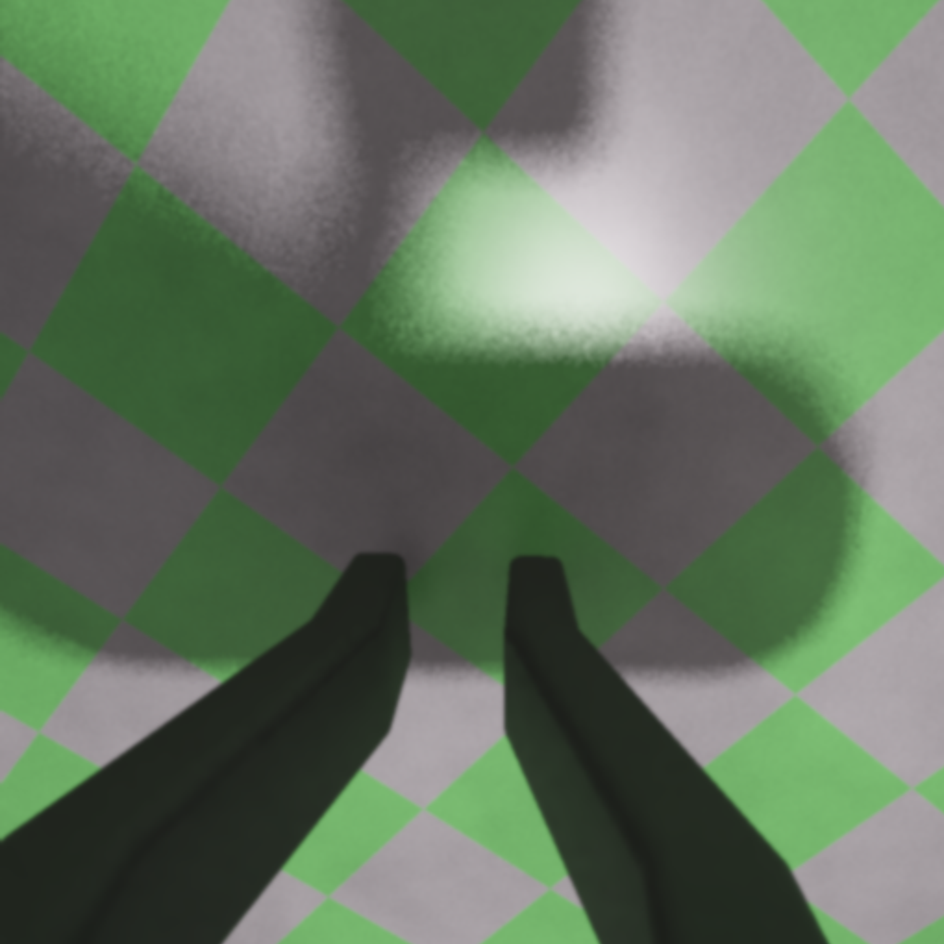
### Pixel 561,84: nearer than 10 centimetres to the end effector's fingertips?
yes

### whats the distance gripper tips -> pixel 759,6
The separation between the fingertips and pixel 759,6 measures 0.102 metres.

